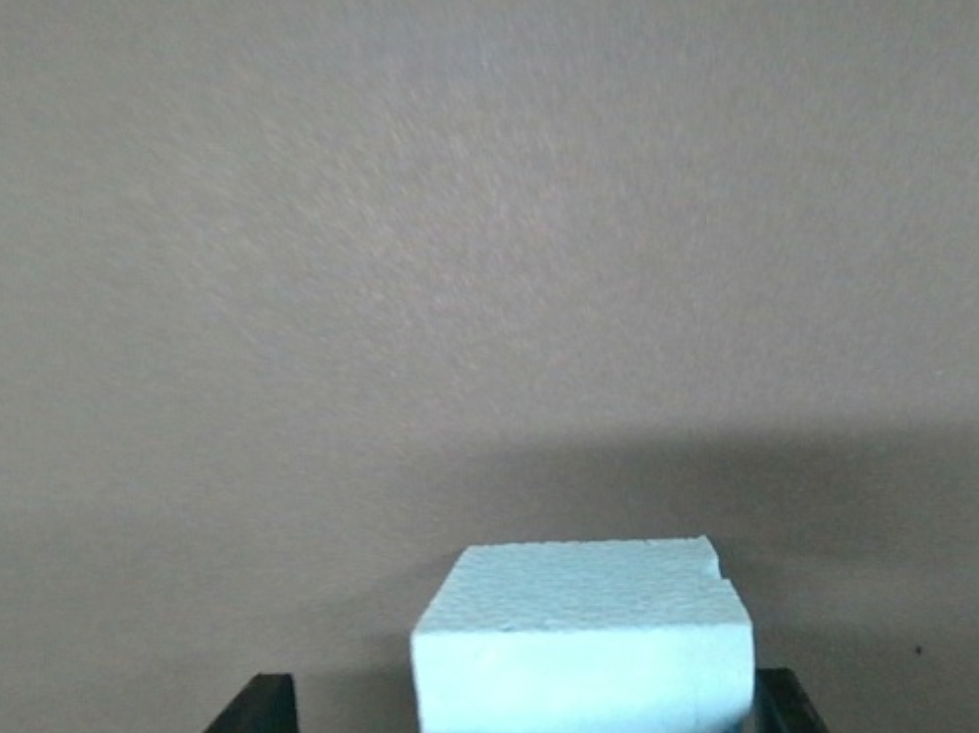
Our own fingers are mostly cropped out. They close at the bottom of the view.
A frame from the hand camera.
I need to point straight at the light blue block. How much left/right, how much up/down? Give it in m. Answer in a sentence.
Move 0.012 m right and 0.026 m up.

